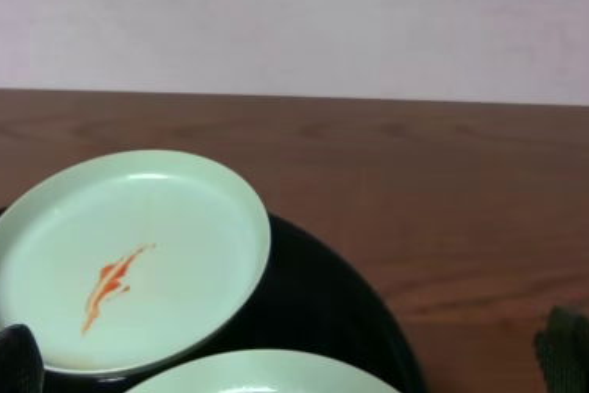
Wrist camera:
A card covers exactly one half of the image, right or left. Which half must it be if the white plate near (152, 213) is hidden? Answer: Left
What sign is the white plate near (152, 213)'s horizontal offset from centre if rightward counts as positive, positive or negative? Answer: Negative
